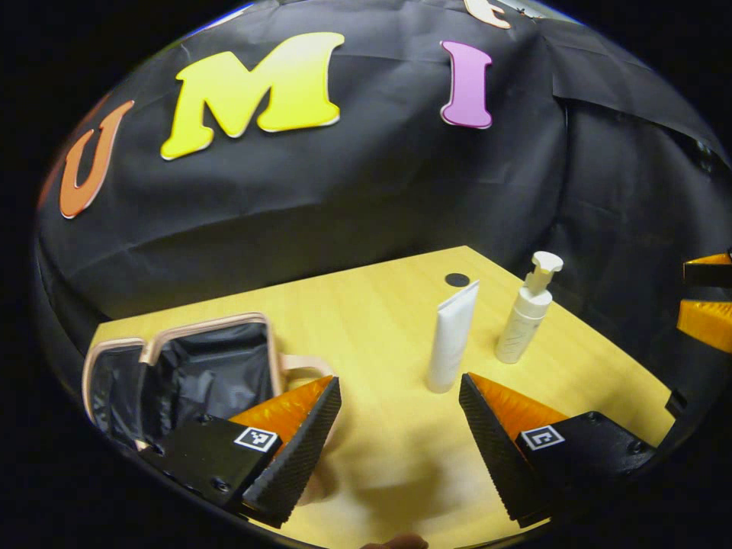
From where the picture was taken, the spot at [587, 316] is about 53.5 cm away.
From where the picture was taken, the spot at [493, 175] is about 50.4 cm away.
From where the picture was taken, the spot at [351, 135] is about 37.9 cm away.
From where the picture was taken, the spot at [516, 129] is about 41.9 cm away.
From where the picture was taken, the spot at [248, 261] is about 44.6 cm away.
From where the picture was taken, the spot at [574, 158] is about 41.3 cm away.
